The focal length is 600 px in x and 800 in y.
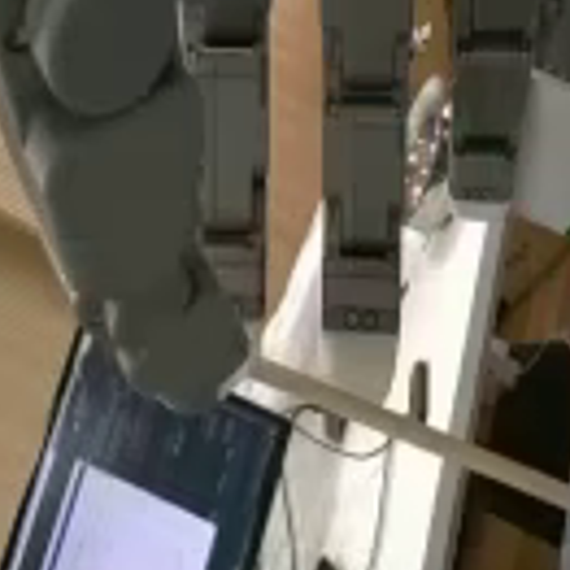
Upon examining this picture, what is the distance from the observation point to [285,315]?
0.973m

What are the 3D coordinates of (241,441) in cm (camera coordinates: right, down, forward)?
(-6.0, 16.7, 85.4)

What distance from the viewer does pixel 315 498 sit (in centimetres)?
94.1

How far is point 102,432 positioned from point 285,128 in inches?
73.94

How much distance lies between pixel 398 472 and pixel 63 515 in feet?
1.601

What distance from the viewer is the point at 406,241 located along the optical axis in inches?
33.43

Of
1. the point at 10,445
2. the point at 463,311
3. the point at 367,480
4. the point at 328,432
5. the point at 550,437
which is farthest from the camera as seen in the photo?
the point at 10,445

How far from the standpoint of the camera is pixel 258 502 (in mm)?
842

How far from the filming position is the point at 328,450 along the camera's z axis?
947 millimetres

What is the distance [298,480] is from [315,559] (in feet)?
0.796

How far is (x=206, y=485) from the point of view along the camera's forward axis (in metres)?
0.848

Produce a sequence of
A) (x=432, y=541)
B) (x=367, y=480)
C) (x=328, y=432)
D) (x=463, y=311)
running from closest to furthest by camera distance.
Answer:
(x=432, y=541), (x=463, y=311), (x=367, y=480), (x=328, y=432)

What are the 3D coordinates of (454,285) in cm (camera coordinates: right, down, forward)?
(18.0, 0.0, 62.2)

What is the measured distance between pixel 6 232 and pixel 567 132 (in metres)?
2.461

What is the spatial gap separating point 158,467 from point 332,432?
0.269 metres

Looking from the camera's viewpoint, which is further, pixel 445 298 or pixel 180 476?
pixel 180 476

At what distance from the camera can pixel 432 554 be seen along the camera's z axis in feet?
1.681

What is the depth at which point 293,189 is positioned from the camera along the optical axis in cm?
254.1

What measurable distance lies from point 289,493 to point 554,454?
1.588ft

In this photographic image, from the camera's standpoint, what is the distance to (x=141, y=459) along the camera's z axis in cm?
85.6

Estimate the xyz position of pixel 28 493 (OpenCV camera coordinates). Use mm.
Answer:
(-354, 218, 853)

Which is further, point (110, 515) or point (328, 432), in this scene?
point (328, 432)
